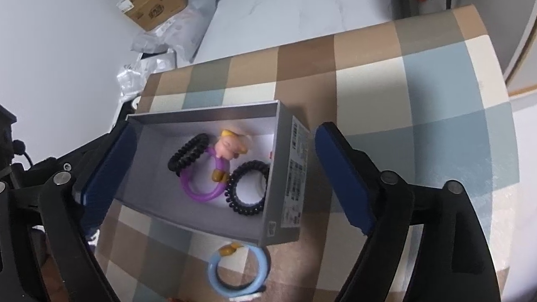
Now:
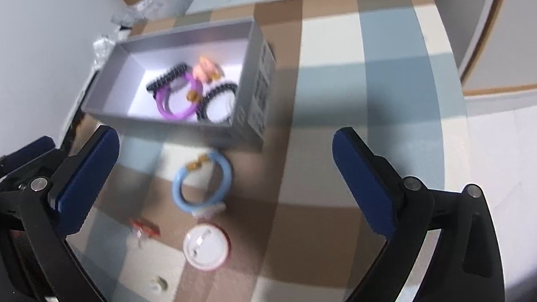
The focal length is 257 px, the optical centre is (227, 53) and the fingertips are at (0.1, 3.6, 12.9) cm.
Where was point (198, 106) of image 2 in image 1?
[225, 186]
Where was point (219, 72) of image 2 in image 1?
[245, 146]
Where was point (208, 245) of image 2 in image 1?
out of view
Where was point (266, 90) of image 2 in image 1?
[300, 173]
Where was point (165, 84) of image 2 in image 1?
[187, 165]
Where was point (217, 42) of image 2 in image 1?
[240, 119]
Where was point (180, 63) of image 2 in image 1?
[201, 134]
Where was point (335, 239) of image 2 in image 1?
out of view
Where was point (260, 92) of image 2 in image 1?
[293, 182]
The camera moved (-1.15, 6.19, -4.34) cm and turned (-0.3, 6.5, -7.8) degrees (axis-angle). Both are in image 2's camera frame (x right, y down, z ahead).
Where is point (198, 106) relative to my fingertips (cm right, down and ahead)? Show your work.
Match in image 1: (225, 186)
Lens distortion: too large to triangulate
Estimated depth ≈ 25.0 cm
Right of the camera = (x - centre x) * depth / focal length = (198 - 227) * 25.0 / 257 = -2.8 cm
Down from the camera = (y - centre y) * depth / focal length = (106 - 53) * 25.0 / 257 = 5.2 cm
From the fingertips = (right, down, depth) - fingertips = (-2.8, 5.2, 25.0) - (0.1, 3.6, 12.9) = (-2.9, 1.6, 12.1) cm
Between the fingers? no
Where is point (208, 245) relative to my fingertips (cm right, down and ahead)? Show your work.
Match in image 1: out of view, so can't triangulate
Estimated depth ≈ 15.9 cm
Right of the camera ≈ -1.5 cm
Down from the camera ≈ 14.9 cm
From the fingertips = (right, down, depth) - fingertips = (-1.5, 14.9, 15.9) - (0.1, 3.6, 12.9) = (-1.6, 11.3, 3.0) cm
Between the fingers? no
